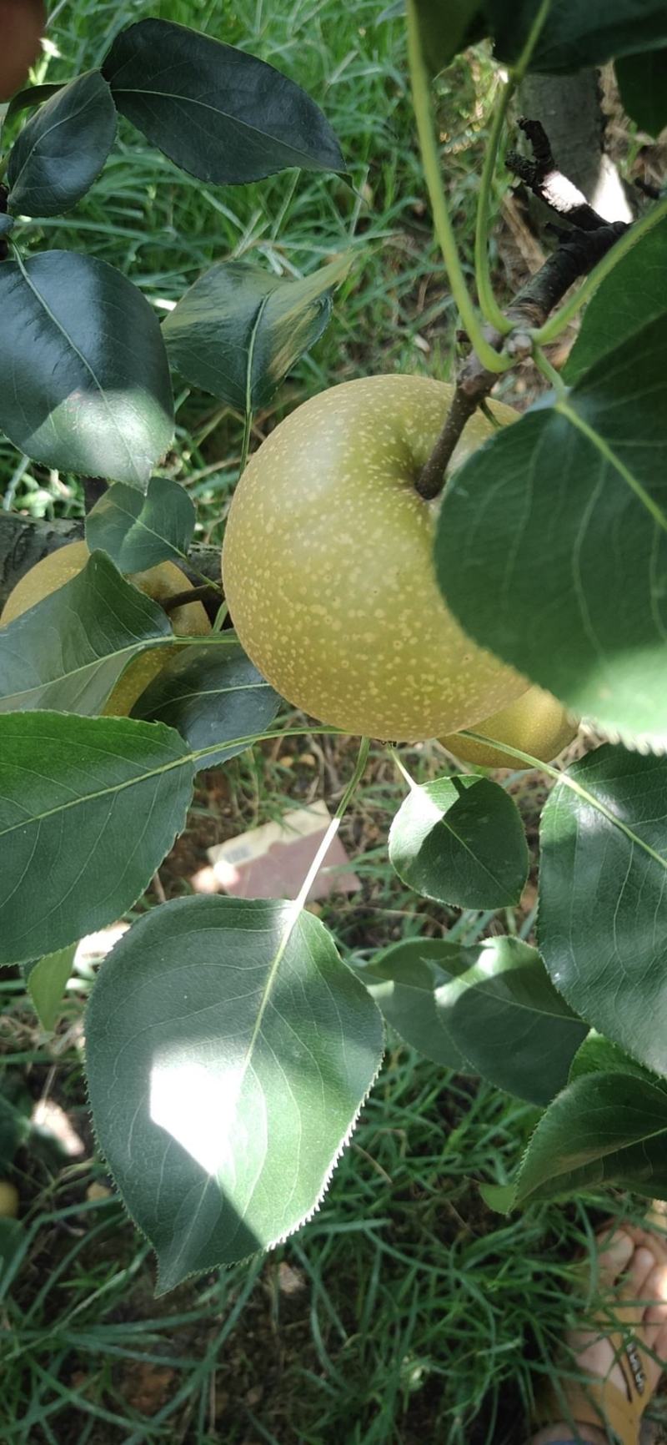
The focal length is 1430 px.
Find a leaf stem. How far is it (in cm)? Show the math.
Location: (331, 830)
Edge pixels: (290, 931), (368, 740)
Size in pixels = √((368 − 290)² + (931 − 740)²) = 206 px
Real size ≈ 5.5 cm
Depth = focal length × real size ÷ size in pixels = 1430 × 5.5 ÷ 206 = 38.2 cm
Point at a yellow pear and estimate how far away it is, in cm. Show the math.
Location: (358, 566)
Edge pixels: (329, 390), (384, 737)
Size in pixels = √((384 − 329)² + (737 − 390)²) = 351 px
Real size ≈ 7.2 cm
Depth = focal length × real size ÷ size in pixels = 1430 × 7.2 ÷ 351 = 29.3 cm
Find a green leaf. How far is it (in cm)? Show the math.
Location: (225, 1074)
Edge pixels: (205, 1267), (246, 900)
Size in pixels = √((246 − 205)² + (1267 − 900)²) = 369 px
Real size ≈ 8.9 cm
Depth = focal length × real size ÷ size in pixels = 1430 × 8.9 ÷ 369 = 34.5 cm
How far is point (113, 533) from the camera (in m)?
0.405
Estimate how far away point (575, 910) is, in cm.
34.1
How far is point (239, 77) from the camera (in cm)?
37.0
